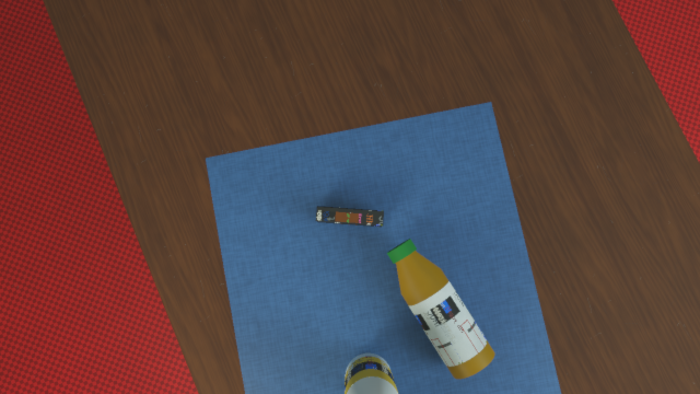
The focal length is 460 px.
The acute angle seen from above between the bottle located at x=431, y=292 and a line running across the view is 58°.
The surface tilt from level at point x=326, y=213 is 0°.
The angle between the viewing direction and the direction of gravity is 6°.
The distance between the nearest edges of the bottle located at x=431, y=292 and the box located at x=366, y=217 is 2.7 centimeters.
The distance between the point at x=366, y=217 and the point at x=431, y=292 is 10.2 centimeters.
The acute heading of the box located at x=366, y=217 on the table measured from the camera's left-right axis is 4°.
